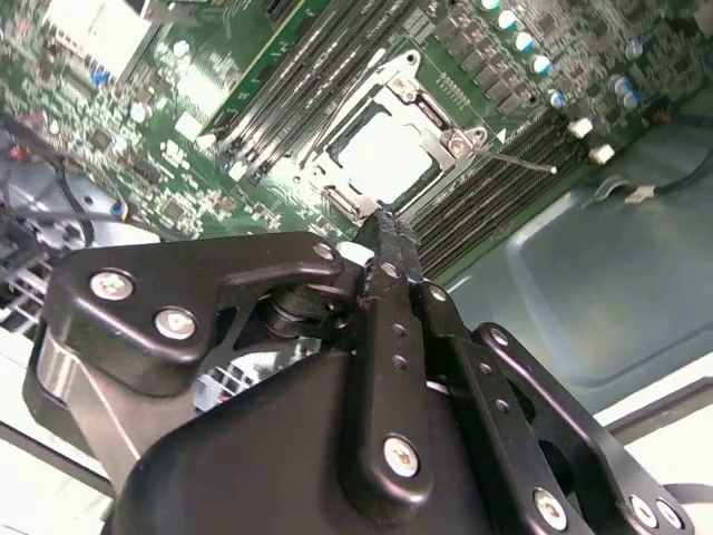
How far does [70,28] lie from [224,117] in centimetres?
9.2

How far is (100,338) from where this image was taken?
64mm

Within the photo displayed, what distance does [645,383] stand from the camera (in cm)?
14.4

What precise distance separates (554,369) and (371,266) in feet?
0.369

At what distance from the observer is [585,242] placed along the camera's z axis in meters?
0.228

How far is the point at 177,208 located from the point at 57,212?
7.2 centimetres

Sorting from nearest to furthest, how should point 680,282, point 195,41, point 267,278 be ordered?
point 267,278
point 680,282
point 195,41

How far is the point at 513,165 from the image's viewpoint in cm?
25.4

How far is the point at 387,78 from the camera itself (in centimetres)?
23.6

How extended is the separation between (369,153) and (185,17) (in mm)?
112

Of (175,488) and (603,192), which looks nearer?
(175,488)

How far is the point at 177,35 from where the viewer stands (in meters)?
0.234

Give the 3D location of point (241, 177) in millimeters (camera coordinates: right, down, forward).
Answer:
(-65, -50, 253)

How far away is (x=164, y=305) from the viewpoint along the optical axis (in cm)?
7.1

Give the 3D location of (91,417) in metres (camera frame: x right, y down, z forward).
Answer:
(-0.039, 0.023, 0.066)

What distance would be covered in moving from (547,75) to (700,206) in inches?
3.87

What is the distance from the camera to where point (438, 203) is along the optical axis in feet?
0.887

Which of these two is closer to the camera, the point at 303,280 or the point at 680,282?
the point at 303,280

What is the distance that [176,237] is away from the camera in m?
0.294

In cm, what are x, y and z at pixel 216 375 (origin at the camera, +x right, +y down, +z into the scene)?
(-10.6, 8.4, 33.9)

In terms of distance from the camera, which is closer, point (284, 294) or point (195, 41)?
point (284, 294)

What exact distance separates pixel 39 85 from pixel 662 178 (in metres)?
0.339

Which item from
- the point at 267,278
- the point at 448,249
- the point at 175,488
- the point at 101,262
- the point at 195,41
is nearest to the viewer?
the point at 175,488
